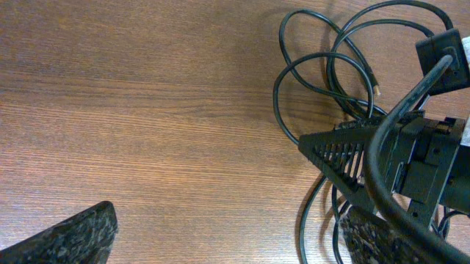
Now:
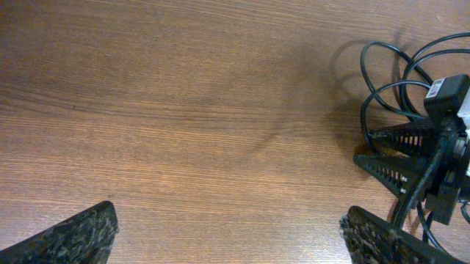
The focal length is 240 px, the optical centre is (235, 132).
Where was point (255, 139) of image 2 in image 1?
[150, 119]
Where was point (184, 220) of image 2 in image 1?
[55, 213]
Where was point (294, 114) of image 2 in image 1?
[200, 91]
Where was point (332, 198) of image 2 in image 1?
[238, 186]
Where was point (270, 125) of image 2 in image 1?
[170, 103]
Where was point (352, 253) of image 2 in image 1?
on the gripper
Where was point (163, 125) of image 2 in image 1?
[34, 101]
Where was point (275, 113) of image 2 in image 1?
[177, 88]
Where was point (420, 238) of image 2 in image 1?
[333, 227]
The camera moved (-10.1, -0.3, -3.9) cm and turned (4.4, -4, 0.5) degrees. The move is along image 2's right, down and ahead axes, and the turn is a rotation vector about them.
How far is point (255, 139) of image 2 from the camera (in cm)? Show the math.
Match in image 1: (150, 119)
Lens distortion: small
Corrected for the turn = (150, 119) rotated by (-4.4, 4, -0.5) degrees = (168, 138)
Parallax in x = 168 - 255 = -87 px
Pixels from centre = 168 - 235 = -67 px
Depth = (focal length * move right - pixels from centre * move ahead) / parallax = (240 * (-10.1) - (-67) * (-3.9)) / (-87) = (-2424 - 261.3) / (-87) = -2685.3 / (-87) = 30.9 cm
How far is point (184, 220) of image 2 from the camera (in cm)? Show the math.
Match in image 1: (55, 213)
Lens distortion: small
Corrected for the turn = (55, 213) rotated by (-4.4, 4, -0.5) degrees = (76, 231)
Parallax in x = 76 - 184 = -108 px
Pixels from centre = 76 - 235 = -159 px
Depth = (focal length * move right - pixels from centre * move ahead) / parallax = (240 * (-10.1) - (-159) * (-3.9)) / (-108) = (-2424 - 620.1) / (-108) = -3044.1 / (-108) = 28.2 cm
